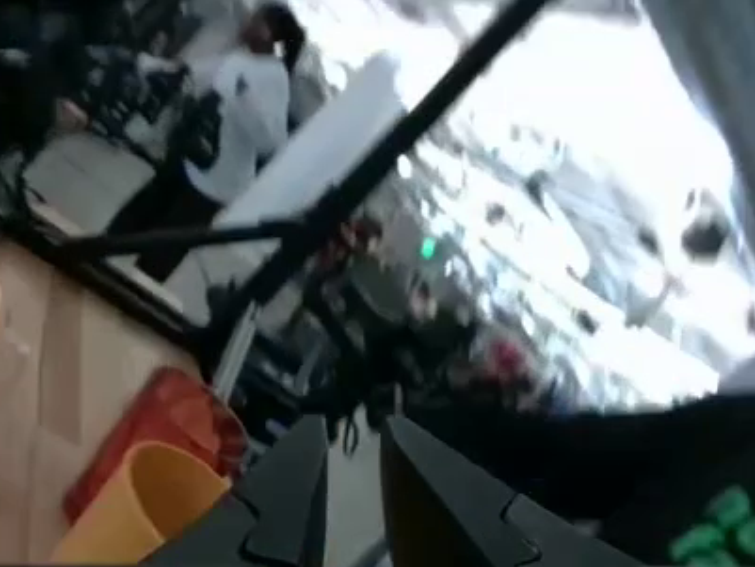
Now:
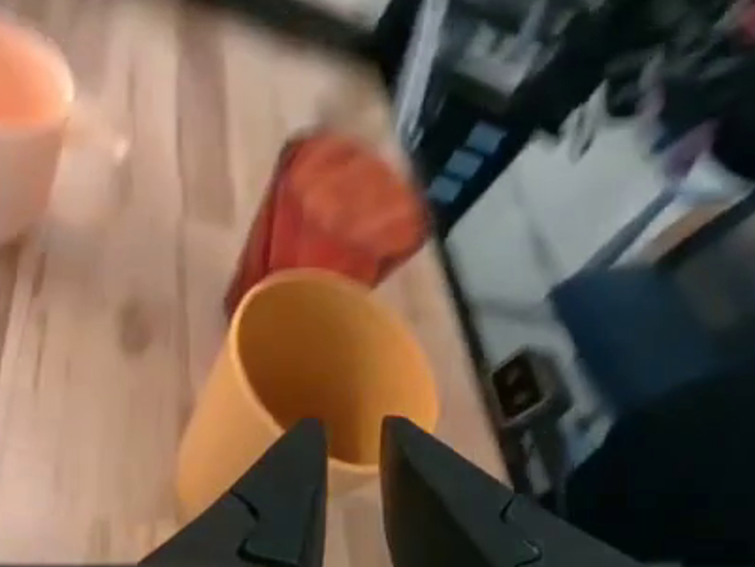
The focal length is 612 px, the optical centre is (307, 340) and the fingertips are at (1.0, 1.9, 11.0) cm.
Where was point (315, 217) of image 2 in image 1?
[175, 423]
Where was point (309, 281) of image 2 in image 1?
[181, 452]
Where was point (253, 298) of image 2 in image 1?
[138, 451]
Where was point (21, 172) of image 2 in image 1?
out of view
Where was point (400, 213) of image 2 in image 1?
[231, 439]
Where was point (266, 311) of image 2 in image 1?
[147, 465]
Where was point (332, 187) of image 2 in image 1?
[186, 408]
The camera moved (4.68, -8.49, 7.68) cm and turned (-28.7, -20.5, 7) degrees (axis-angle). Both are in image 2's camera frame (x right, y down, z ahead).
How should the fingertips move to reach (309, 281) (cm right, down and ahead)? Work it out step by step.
Match in image 1: (181, 452)
Lens distortion: small
Without the rotation = (181, 452) rotated by (28.7, 20.5, -7) degrees = (401, 136)
Shift in y = 136 - 281 = -145 px
Pixels from centre = 136 - 340 = -204 px
Depth = (focal length * move down - pixels from centre * move ahead) / shift = (612 * (-8.49) - (-204) * 7.68) / (-145) = (-5195.88 - (-1566.72)) / (-145) = -3629.16 / (-145) = 25.0 cm
Right of the camera = (x - centre x) * depth / focal length = (309 - 307) * 25.0 / 612 = 0.1 cm
Down from the camera = (y - centre y) * depth / focal length = (281 - 340) * 25.0 / 612 = -2.4 cm
Offset = (right, down, depth) - fingertips = (0.1, -2.4, 25.0) - (1.0, 1.9, 11.0) = (-0.9, -4.3, 14.0) cm
Would closing now pinch that exact spot? no
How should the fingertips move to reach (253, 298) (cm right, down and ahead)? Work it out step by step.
Match in image 1: (138, 451)
Lens distortion: small
Without the rotation = (138, 451) rotated by (28.7, 20.5, -7) degrees = (359, 141)
Shift in y = 141 - 298 = -157 px
Pixels from centre = 141 - 340 = -199 px
Depth = (focal length * move down - pixels from centre * move ahead) / shift = (612 * (-8.49) - (-199) * 7.68) / (-157) = (-5195.88 - (-1528.32)) / (-157) = -3667.56 / (-157) = 23.4 cm
Right of the camera = (x - centre x) * depth / focal length = (253 - 307) * 23.4 / 612 = -2.1 cm
Down from the camera = (y - centre y) * depth / focal length = (298 - 340) * 23.4 / 612 = -1.6 cm
Offset = (right, down, depth) - fingertips = (-2.1, -1.6, 23.4) - (1.0, 1.9, 11.0) = (-3.1, -3.5, 12.4) cm
Would closing now pinch that exact spot? no
